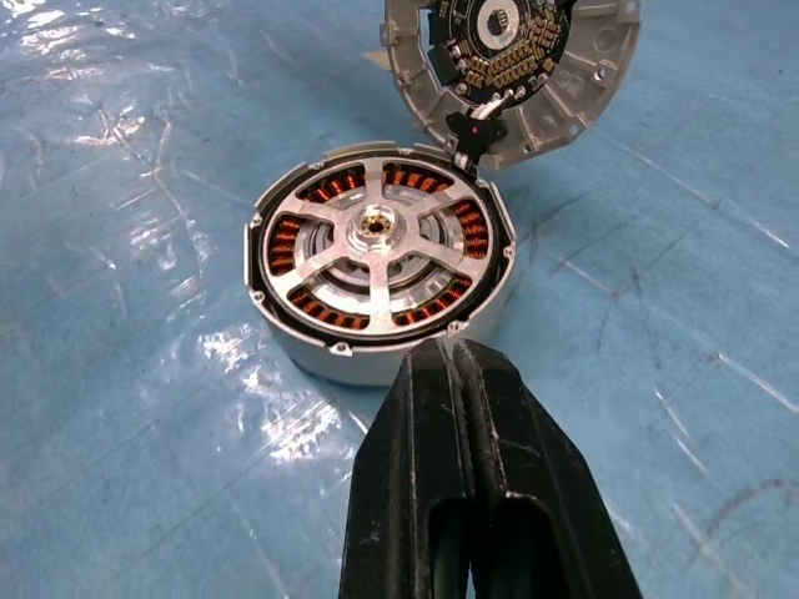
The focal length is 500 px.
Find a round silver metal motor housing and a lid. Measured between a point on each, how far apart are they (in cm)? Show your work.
Round silver metal motor housing: at (381, 248), depth: about 16.7 cm
Lid: at (506, 80), depth: about 16.9 cm
Offset across the image: about 7.2 cm
Depth offset = 16.9 - 16.7 = 0.2 cm
Total distance = sqrt(offset across the image^2 + depth offset^2) = sqrt(7.2^2 + 0.2^2) = 7.2 cm
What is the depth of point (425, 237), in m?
0.17
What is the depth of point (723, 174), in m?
0.22
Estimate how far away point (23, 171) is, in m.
0.26
